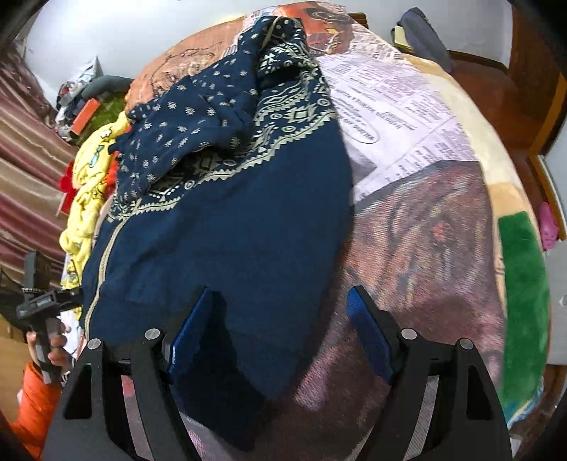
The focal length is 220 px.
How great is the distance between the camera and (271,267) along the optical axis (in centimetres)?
11.4

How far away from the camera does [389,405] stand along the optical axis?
0.04 metres

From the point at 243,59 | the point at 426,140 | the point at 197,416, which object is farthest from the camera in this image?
the point at 243,59

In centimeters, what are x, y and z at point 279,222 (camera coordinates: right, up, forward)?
(0.1, 0.7, 12.4)

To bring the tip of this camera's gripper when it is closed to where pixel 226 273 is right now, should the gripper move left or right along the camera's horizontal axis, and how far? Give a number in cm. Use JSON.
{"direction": "left", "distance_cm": 2.9}

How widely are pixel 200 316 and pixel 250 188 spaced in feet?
0.28

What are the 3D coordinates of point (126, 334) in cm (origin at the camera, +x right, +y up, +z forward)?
(-9.9, -6.6, 10.8)

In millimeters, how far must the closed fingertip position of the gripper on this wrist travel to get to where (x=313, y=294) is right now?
27

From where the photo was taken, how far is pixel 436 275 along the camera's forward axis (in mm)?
93

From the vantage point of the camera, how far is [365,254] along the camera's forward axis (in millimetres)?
116

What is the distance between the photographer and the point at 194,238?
134 mm

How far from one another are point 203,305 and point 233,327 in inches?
0.78

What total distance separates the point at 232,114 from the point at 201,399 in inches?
8.21

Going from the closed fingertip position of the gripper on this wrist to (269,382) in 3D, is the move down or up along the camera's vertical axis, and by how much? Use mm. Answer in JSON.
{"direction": "down", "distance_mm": 38}

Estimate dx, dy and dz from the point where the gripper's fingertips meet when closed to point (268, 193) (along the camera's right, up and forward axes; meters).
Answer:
(-0.007, 0.062, 0.004)

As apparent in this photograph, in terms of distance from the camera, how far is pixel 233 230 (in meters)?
0.13

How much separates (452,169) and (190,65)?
63.6 centimetres

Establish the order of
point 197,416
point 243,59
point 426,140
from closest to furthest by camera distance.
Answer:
point 197,416
point 426,140
point 243,59

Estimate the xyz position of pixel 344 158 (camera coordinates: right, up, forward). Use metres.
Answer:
(0.047, 0.052, 0.140)

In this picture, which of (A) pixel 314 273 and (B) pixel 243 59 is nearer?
(A) pixel 314 273

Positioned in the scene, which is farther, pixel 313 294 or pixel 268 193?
pixel 268 193

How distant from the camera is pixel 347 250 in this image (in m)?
0.12

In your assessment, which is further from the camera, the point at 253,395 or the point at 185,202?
the point at 185,202

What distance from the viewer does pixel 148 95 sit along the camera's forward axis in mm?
443

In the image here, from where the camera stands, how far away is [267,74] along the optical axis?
0.20 metres

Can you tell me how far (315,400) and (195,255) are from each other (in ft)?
0.36

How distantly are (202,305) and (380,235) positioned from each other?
10.2cm
